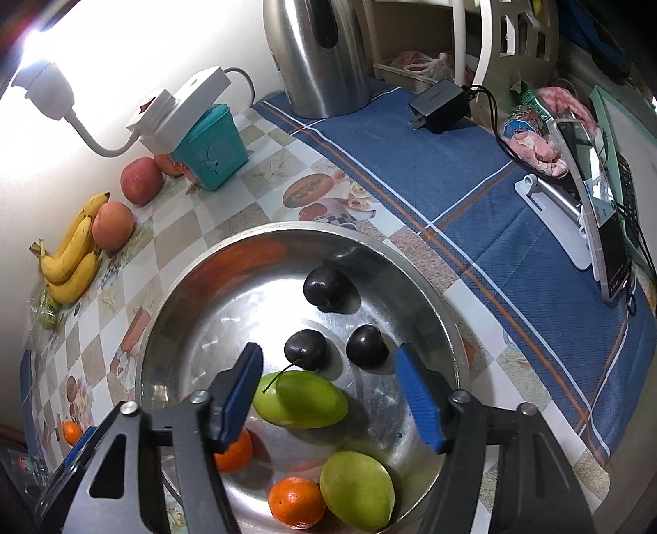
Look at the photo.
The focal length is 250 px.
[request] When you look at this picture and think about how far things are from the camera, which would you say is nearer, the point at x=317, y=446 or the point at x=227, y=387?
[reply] point at x=227, y=387
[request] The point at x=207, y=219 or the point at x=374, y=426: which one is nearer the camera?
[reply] point at x=374, y=426
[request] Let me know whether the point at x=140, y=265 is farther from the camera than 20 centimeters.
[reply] yes
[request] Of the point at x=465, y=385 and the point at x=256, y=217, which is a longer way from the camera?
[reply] point at x=256, y=217
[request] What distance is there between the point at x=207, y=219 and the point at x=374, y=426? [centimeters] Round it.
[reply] 25
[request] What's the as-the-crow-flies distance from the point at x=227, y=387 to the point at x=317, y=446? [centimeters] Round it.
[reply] 10
